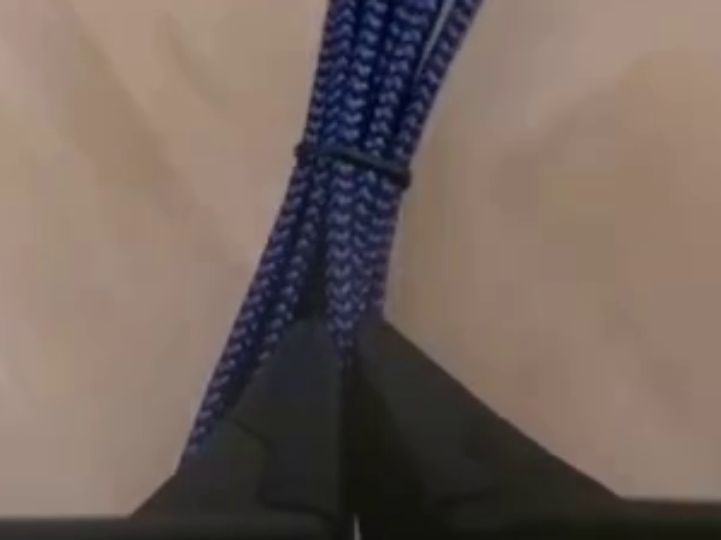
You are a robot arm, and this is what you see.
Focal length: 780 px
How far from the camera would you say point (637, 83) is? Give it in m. 0.155
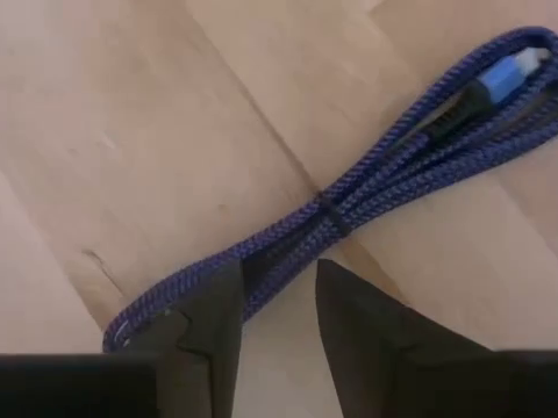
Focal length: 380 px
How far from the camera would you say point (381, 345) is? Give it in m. 0.068
